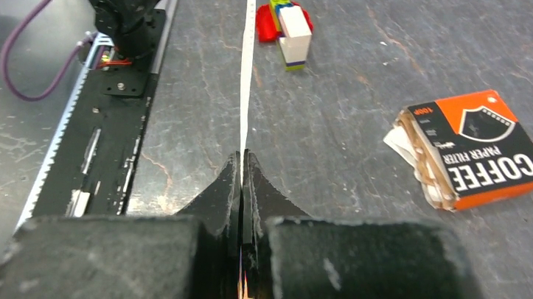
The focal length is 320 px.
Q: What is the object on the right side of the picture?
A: It is an opened orange and black packet of coffee filter papers.
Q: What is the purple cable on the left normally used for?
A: A cable like that normally carries power or signals to a device.
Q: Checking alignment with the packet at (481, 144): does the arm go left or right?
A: Right
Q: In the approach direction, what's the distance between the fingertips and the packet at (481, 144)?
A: Approximately 149 millimetres
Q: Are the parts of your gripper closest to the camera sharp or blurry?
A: Blurry
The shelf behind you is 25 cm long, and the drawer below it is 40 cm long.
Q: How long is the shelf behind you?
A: 25 cm
